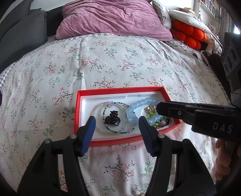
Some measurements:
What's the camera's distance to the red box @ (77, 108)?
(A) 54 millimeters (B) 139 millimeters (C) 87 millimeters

(B) 139 millimeters

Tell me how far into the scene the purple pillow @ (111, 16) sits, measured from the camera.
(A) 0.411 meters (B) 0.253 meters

(A) 0.411 meters

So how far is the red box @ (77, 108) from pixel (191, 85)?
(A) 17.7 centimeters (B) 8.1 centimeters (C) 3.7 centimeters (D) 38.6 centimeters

(D) 38.6 centimeters

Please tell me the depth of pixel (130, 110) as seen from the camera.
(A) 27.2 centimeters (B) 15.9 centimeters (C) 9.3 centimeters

(B) 15.9 centimeters

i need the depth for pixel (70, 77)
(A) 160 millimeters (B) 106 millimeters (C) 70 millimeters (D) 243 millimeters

(D) 243 millimeters

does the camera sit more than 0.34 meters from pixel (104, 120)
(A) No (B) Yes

(A) No

